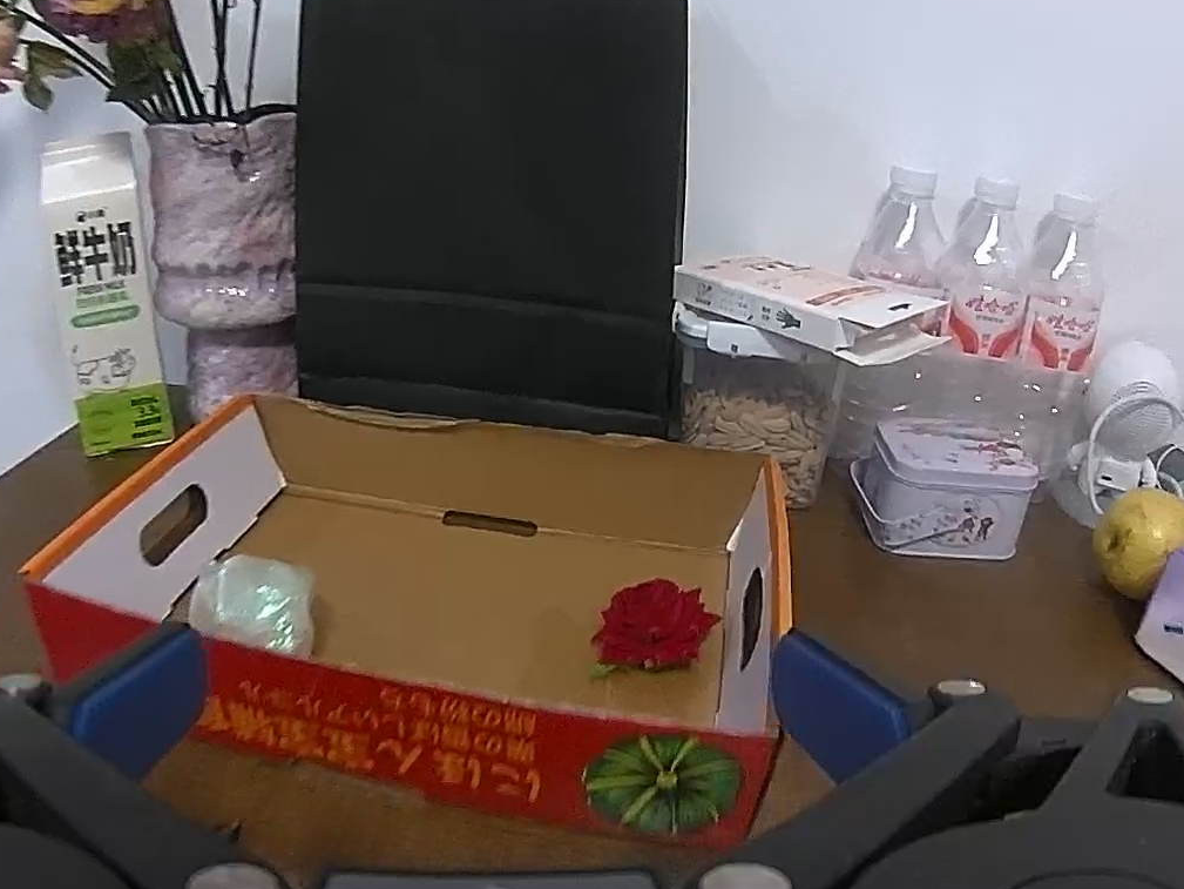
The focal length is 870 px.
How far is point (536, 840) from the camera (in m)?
0.32
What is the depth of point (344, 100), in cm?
53.3
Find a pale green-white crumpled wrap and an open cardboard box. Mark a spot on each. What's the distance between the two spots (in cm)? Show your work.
Pale green-white crumpled wrap: pixel (259, 604), depth ≈ 38.3 cm
Open cardboard box: pixel (468, 736), depth ≈ 31.5 cm
Difference across the image ≈ 10.4 cm
Depth difference = 38.3 - 31.5 = 6.8 cm
Distance = √(difference across the image² + depth difference²) = √(10.4² + 6.8²) = 12.4 cm
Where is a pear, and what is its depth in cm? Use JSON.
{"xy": [1145, 525], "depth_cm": 42.5}
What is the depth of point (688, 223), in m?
0.61
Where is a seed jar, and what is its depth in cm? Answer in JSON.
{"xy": [756, 408], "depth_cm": 55.0}
